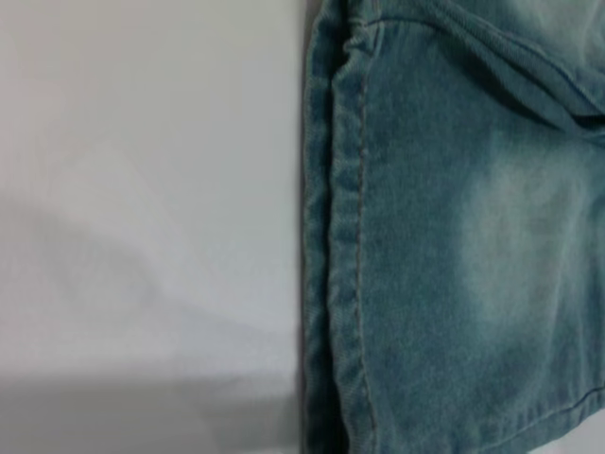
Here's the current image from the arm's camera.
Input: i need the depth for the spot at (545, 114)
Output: The z-distance from the camera to the spot at (545, 114) is 0.278 meters.
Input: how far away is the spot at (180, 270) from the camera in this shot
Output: From where the picture was taken, the spot at (180, 270) is about 0.151 meters away.
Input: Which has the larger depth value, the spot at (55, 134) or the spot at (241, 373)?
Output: Of the spot at (55, 134) and the spot at (241, 373), the one farther from the camera is the spot at (241, 373).
